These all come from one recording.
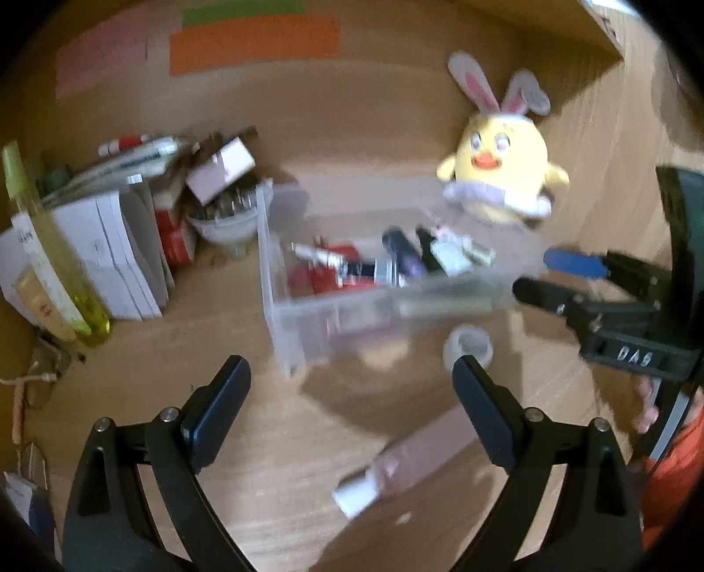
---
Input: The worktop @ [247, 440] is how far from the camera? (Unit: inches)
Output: About 6.0 in
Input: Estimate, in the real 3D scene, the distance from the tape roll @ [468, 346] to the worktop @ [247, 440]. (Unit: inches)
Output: About 7.2 in
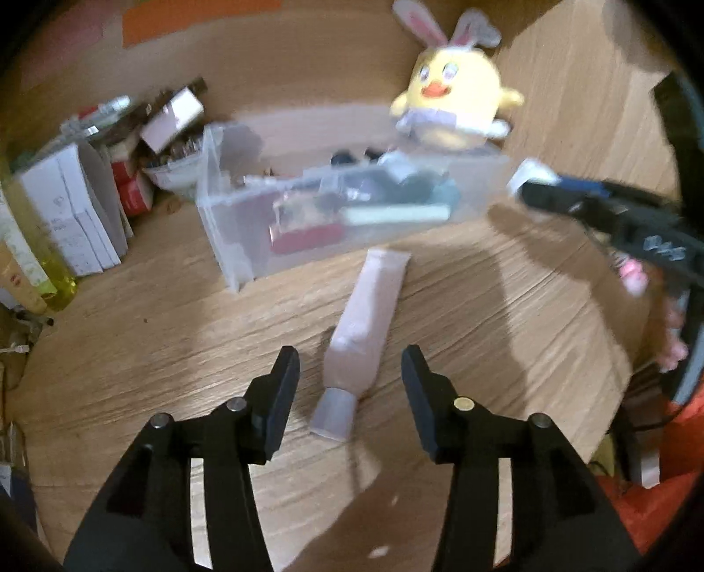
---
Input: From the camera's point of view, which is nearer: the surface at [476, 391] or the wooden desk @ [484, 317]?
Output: The surface at [476, 391]
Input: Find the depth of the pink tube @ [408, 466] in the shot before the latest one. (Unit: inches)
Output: About 5.5 in
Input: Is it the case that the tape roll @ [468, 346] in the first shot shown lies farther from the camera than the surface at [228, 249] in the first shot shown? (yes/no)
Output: No
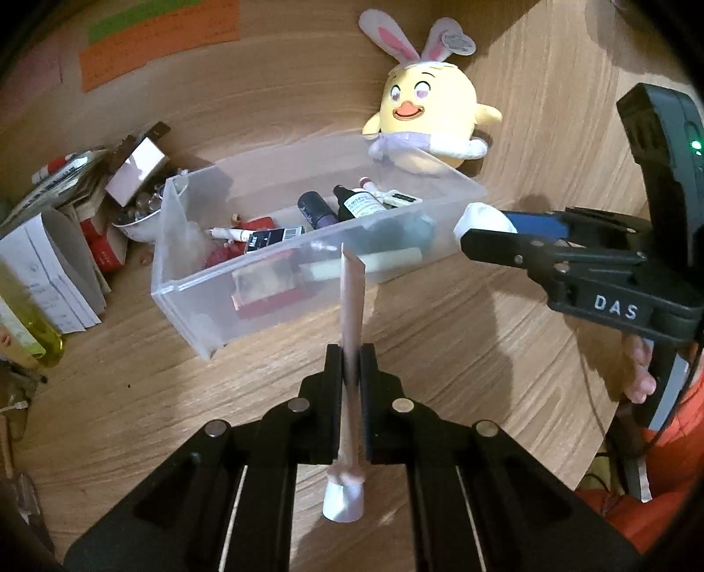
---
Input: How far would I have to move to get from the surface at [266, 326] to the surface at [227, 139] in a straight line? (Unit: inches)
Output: About 10.6 in
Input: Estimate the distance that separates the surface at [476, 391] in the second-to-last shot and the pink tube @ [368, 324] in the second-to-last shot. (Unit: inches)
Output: About 3.2 in
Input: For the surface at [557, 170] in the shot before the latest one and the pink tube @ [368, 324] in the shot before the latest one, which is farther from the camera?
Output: The surface at [557, 170] in the shot before the latest one
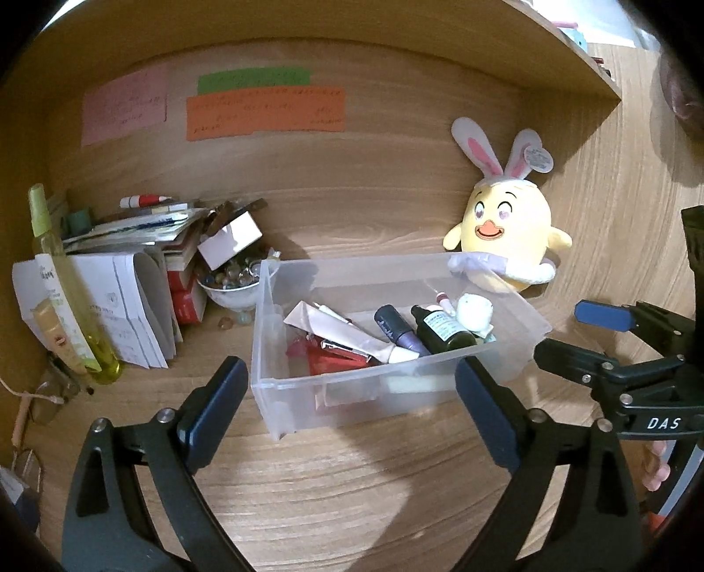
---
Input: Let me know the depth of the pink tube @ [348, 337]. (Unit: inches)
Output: About 10.0 in
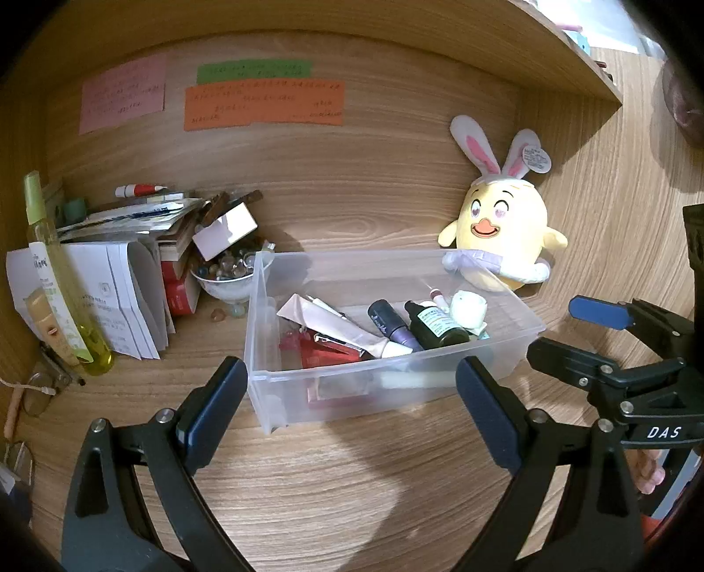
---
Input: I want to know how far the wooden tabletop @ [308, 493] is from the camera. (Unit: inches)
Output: About 5.8 in
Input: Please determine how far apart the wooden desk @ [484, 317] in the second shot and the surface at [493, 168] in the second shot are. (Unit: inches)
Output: About 5.3 in
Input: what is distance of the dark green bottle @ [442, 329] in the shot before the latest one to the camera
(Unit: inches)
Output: About 9.6 in
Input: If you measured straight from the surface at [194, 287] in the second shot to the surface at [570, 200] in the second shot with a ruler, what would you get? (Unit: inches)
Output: About 10.2 in
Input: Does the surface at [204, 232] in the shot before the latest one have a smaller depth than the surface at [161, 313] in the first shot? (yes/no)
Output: No
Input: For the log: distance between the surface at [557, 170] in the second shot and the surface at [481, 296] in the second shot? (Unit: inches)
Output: About 11.6 in
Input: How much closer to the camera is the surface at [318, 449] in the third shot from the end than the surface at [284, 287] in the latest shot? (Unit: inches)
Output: 9.1 in
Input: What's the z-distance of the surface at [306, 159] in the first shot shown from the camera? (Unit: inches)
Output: About 13.3 in
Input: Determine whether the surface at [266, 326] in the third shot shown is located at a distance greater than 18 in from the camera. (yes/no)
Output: No
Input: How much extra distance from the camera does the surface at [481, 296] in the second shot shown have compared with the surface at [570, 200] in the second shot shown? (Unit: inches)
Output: About 3.3 in
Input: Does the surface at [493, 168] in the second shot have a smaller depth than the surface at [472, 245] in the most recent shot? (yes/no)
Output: Yes
